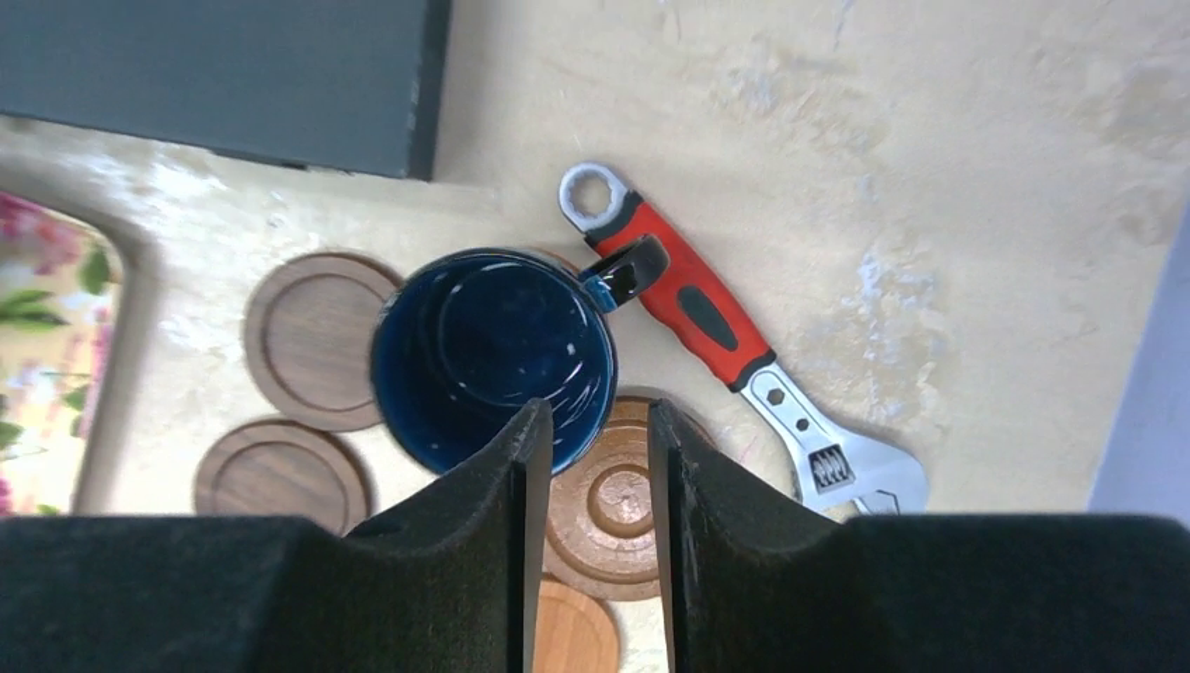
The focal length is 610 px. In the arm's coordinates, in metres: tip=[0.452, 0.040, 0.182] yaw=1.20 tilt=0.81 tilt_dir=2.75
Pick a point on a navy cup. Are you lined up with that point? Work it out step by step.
Navy cup: pixel (493, 335)
Where the gripper would land, going straight down: (599, 372)
Error right in the picture ~ -0.051 m
Error up in the picture ~ 0.008 m
Picture right, in the arm's axes = (cos(yaw), sin(yaw)) = (cos(1.20), sin(1.20)) = (0.362, 0.932)
Picture up, in the arm's axes = (-sin(yaw), cos(yaw)) = (-0.932, 0.362)
Move = error right * picture right + error up * picture up = -0.051 * (0.362, 0.932) + 0.008 * (-0.932, 0.362) = (-0.026, -0.045) m
New position = tip + move = (0.452, 0.040) + (-0.026, -0.045) = (0.426, -0.005) m
Distance to move = sqrt((-0.026)**2 + (-0.045)**2) = 0.052 m
Lined up (within 0.02 m)? 0.052 >= 0.02, so no
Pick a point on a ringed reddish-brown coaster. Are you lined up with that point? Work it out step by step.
Ringed reddish-brown coaster: pixel (316, 304)
Where the gripper would land, going straight down: (599, 372)
Error right in the picture ~ -0.138 m
Error up in the picture ~ 0.023 m
Picture right, in the arm's axes = (cos(yaw), sin(yaw)) = (cos(1.20), sin(1.20)) = (0.362, 0.932)
Picture up, in the arm's axes = (-sin(yaw), cos(yaw)) = (-0.932, 0.362)
Move = error right * picture right + error up * picture up = -0.138 * (0.362, 0.932) + 0.023 * (-0.932, 0.362) = (-0.071, -0.120) m
New position = tip + move = (0.452, 0.040) + (-0.071, -0.120) = (0.381, -0.080) m
Distance to move = sqrt((-0.071)**2 + (-0.120)**2) = 0.139 m
Lined up (within 0.02 m)? 0.139 >= 0.02, so no
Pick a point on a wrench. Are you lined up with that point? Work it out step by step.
Wrench: pixel (853, 468)
Where the gripper would land, going straight down: (599, 372)
Error right in the picture ~ 0.131 m
Error up in the picture ~ -0.064 m
Picture right, in the arm's axes = (cos(yaw), sin(yaw)) = (cos(1.20), sin(1.20)) = (0.362, 0.932)
Picture up, in the arm's axes = (-sin(yaw), cos(yaw)) = (-0.932, 0.362)
Move = error right * picture right + error up * picture up = 0.131 * (0.362, 0.932) + (-0.064) * (-0.932, 0.362) = (0.107, 0.099) m
New position = tip + move = (0.452, 0.040) + (0.107, 0.099) = (0.559, 0.139) m
Distance to move = sqrt(0.107**2 + 0.099**2) = 0.146 m
Lined up (within 0.02 m)? 0.146 >= 0.02, so no
